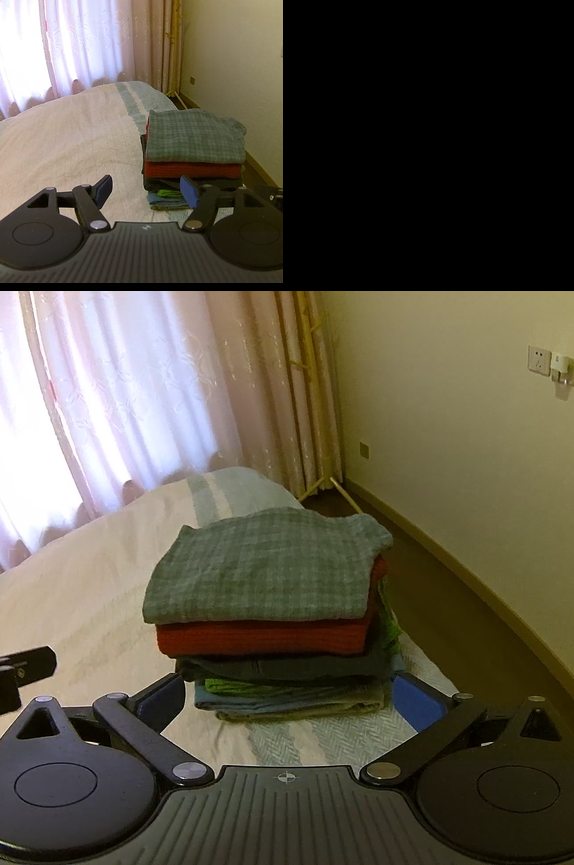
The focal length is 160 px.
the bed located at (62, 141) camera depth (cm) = 77.5
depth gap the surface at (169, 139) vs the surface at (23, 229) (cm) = 35.3
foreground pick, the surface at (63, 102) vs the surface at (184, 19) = surface at (63, 102)
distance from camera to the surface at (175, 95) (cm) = 200.2
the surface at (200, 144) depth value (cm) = 39.1
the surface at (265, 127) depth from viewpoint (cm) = 109.5
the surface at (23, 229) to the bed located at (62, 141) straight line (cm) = 80.5
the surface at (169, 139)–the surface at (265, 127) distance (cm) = 118.3
